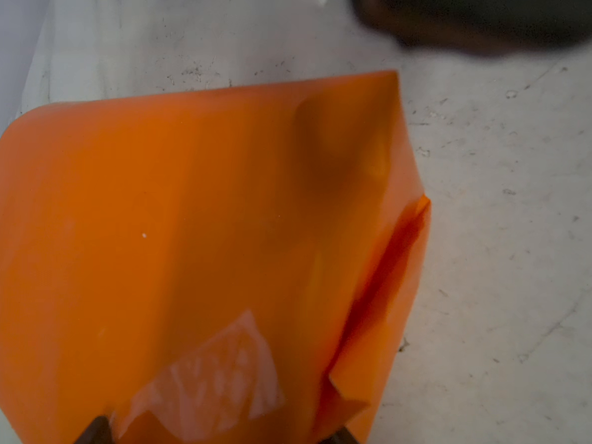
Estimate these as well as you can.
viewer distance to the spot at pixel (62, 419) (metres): 0.091
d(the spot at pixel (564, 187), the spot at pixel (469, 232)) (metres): 0.028
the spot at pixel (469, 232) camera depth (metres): 0.138
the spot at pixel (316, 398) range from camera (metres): 0.067
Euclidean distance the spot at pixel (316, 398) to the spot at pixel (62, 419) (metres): 0.086
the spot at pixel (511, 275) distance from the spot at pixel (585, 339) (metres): 0.023
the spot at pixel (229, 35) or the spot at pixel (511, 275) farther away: spot at pixel (229, 35)
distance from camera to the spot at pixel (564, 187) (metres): 0.132
